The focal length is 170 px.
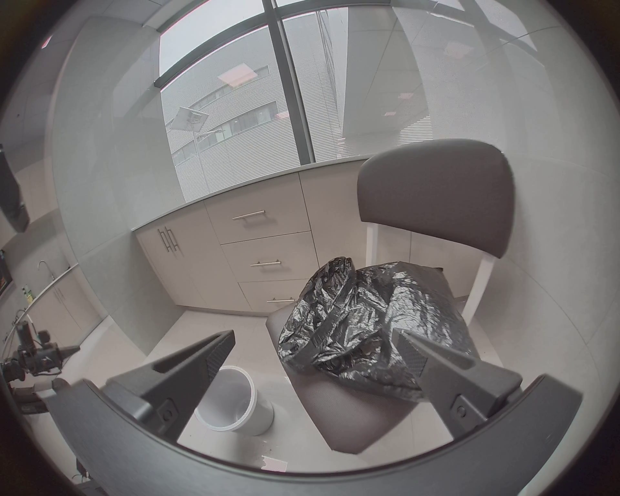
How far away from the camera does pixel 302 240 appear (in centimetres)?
66.2

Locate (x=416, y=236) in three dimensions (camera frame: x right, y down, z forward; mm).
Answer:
(392, -47, 563)

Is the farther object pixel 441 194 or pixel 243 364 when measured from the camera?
pixel 243 364

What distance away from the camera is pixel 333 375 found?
0.774ft

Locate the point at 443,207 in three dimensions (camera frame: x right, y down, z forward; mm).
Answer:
(257, -80, 268)

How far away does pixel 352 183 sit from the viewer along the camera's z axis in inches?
21.00

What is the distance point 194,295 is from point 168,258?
0.987 feet

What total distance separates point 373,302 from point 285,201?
1.459 ft

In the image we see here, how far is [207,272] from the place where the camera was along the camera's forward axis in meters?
0.846

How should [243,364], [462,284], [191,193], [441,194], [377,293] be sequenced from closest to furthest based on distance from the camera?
[441,194], [377,293], [462,284], [243,364], [191,193]

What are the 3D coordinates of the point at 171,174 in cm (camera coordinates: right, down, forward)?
(-120.0, -64.3, 111.7)

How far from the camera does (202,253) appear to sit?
0.787 metres

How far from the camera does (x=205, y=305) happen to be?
3.300 ft

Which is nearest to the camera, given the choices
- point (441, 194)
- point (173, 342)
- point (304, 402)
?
point (304, 402)

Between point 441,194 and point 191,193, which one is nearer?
point 441,194

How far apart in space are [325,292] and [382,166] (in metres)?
0.350

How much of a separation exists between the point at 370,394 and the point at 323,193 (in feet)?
1.820

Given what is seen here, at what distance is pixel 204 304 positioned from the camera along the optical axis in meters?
1.000

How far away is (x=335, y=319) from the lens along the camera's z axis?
1.086 feet

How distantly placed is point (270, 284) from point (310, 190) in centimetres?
48.2

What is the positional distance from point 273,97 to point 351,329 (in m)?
1.199

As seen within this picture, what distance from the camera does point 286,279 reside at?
0.769m
